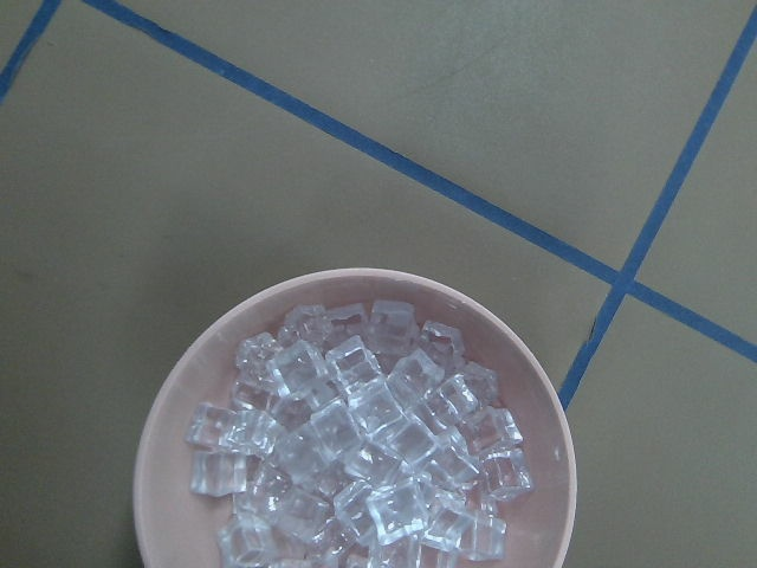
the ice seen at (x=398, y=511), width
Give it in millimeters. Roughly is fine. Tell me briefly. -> About 29 millimeters, judging by the image.
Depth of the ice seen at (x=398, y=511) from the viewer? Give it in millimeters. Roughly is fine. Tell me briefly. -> I'd say 292 millimeters.
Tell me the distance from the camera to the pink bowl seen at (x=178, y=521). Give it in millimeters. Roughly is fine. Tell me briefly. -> The pink bowl seen at (x=178, y=521) sits about 276 millimeters away.
